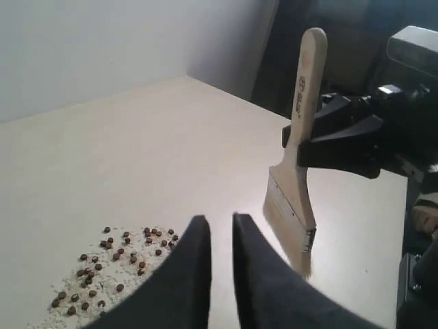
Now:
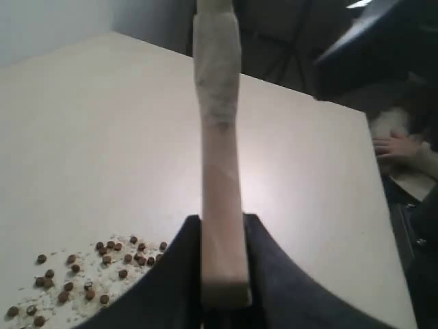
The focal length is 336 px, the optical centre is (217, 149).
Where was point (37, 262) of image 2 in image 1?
[104, 231]
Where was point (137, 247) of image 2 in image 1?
[172, 237]
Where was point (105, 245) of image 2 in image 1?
[150, 230]
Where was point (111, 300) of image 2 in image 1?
[146, 267]
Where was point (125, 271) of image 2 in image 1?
[160, 251]
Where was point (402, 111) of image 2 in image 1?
out of view
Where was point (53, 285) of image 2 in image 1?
[111, 248]
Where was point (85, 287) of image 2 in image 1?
[131, 254]
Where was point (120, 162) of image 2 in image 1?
[174, 177]
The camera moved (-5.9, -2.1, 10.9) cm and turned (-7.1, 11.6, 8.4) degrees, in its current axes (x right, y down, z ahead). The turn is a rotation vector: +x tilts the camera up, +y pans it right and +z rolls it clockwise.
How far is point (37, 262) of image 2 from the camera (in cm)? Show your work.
Match in image 1: (104, 231)
Lens distortion: small
Corrected for the turn = (104, 231) rotated by (7.1, -11.6, -8.4) degrees = (38, 215)
Shift in y = 215 - 262 = -47 px
Pixels from centre = 215 - 149 = 66 px
Depth = (focal length · move down - pixels from centre · move ahead) / shift = (336 · (-2.1) - 66 · 10.9) / (-47) = (-705.6 - 719.4) / (-47) = -1425 / (-47) = 30.3 cm
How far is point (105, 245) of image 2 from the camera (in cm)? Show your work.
Match in image 1: (150, 230)
Lens distortion: small
Corrected for the turn = (150, 230) rotated by (7.1, -11.6, -8.4) degrees = (88, 205)
Shift in y = 205 - 245 = -40 px
Pixels from centre = 205 - 149 = 56 px
Depth = (focal length · move down - pixels from centre · move ahead) / shift = (336 · (-2.1) - 56 · 10.9) / (-40) = (-705.6 - 610.4) / (-40) = -1316 / (-40) = 32.9 cm
